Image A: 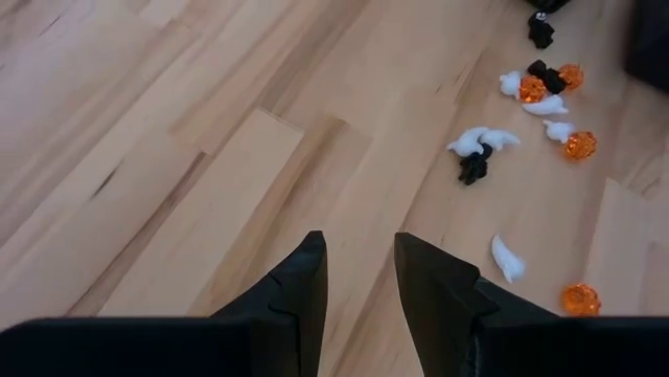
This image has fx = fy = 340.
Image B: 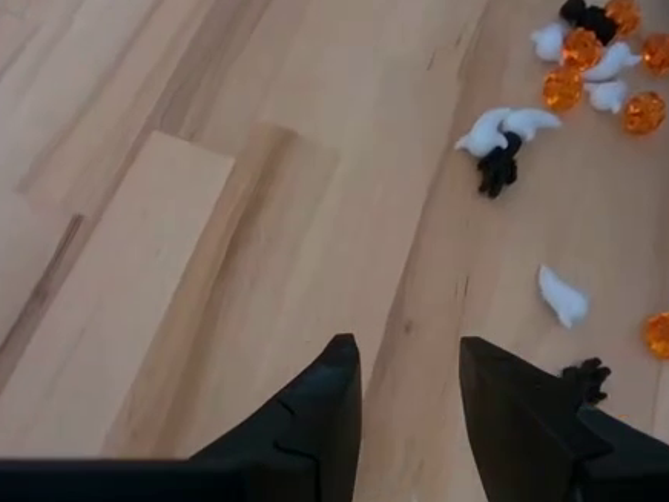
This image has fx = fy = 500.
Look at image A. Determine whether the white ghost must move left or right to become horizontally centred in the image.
left

